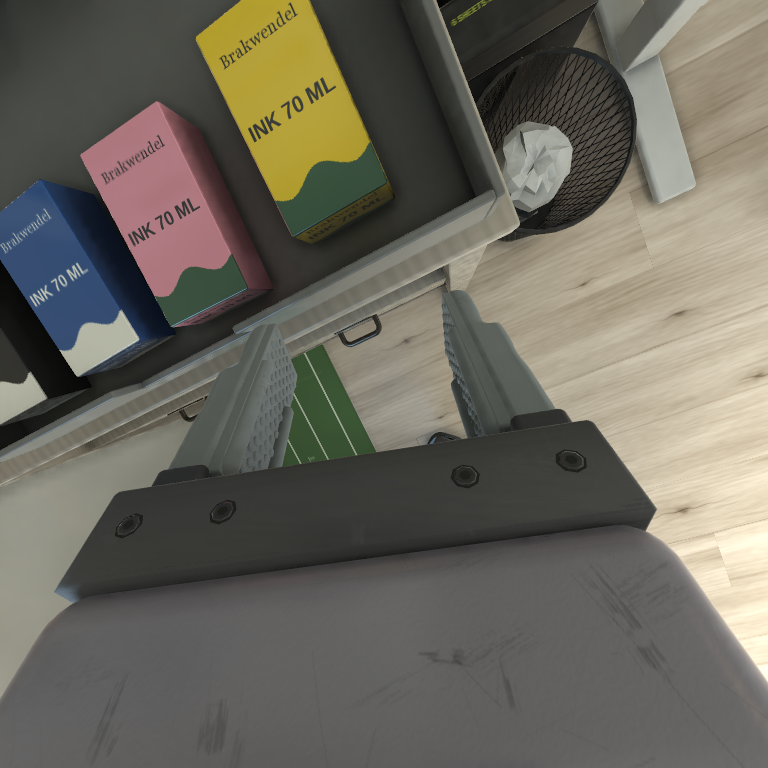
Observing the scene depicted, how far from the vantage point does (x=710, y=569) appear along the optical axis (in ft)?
3.437

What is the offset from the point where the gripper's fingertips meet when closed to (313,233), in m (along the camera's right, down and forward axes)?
(-0.026, -0.054, 0.023)

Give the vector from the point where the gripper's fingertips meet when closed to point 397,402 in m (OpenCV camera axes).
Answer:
(0.048, 0.075, 0.916)

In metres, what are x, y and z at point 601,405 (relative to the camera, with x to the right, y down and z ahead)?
(0.594, 0.059, 0.981)

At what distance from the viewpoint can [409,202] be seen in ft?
0.601

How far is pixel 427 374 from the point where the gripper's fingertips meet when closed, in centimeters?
89.1

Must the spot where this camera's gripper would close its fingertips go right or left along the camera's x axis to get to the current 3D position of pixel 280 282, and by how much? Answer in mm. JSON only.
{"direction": "left", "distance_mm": 50}

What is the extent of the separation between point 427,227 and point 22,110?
0.804 feet

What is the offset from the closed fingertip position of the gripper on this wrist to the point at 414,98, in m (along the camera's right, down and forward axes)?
(0.023, -0.117, 0.020)

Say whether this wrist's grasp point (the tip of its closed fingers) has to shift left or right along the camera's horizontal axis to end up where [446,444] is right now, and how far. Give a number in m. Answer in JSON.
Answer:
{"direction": "right", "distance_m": 0.020}

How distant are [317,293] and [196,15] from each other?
0.506 ft

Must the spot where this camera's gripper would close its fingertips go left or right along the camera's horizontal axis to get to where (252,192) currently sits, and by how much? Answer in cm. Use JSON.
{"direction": "left", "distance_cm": 6.3}

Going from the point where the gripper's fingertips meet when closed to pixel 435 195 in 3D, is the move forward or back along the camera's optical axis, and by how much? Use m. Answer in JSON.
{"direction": "forward", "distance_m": 0.029}

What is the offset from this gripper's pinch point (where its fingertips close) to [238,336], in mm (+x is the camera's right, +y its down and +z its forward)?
(-70, -6, 40)

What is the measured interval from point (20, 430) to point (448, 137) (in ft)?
1.103

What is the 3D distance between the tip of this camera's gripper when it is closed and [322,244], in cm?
7.5

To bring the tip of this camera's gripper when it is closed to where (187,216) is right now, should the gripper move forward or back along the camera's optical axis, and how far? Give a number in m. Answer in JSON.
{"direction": "forward", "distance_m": 0.020}

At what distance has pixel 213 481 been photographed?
0.230 feet

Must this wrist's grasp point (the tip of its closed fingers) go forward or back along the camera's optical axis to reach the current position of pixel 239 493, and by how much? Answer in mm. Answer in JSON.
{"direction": "back", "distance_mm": 85}

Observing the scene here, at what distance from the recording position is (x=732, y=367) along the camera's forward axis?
2.983 ft
